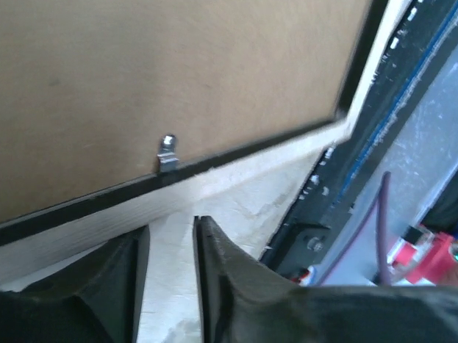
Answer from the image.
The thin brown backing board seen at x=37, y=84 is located 8.3 cm from the end effector's fingertips.
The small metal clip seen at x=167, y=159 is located 3.1 cm from the end effector's fingertips.
